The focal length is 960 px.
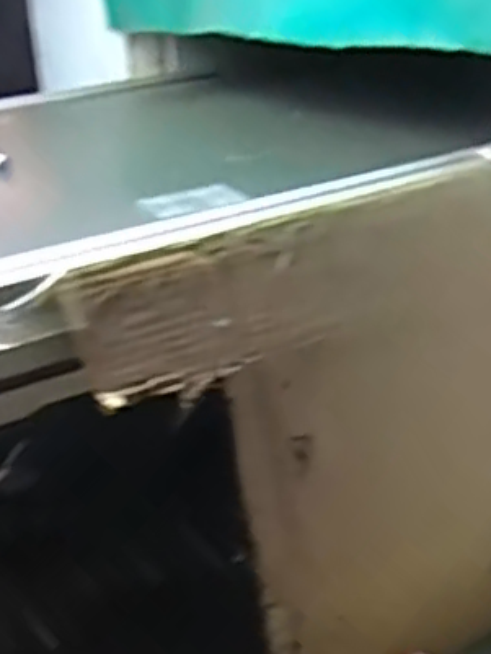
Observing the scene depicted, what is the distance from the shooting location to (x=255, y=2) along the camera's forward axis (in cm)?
90.1

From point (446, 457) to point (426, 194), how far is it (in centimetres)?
18.8

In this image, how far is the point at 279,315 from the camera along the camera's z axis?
600 mm

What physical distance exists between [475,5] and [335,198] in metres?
0.177

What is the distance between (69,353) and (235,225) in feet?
0.440

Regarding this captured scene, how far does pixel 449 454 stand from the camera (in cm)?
69.3

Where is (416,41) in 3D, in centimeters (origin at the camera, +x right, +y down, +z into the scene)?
(13.0, -21.7, 74.8)

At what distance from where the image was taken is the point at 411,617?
723mm

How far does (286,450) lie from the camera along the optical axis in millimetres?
614

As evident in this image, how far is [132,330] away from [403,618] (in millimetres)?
331

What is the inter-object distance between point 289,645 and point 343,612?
0.058 metres

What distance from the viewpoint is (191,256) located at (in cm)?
57.7

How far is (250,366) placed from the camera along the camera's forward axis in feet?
1.938

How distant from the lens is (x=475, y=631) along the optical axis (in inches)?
30.69

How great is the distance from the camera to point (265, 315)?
594 mm

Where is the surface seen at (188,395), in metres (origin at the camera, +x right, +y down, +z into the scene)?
(-0.034, 0.041, 0.574)

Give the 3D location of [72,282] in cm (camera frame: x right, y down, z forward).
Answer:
(-9.8, -2.5, 54.3)

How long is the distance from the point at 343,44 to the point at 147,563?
51.1 centimetres
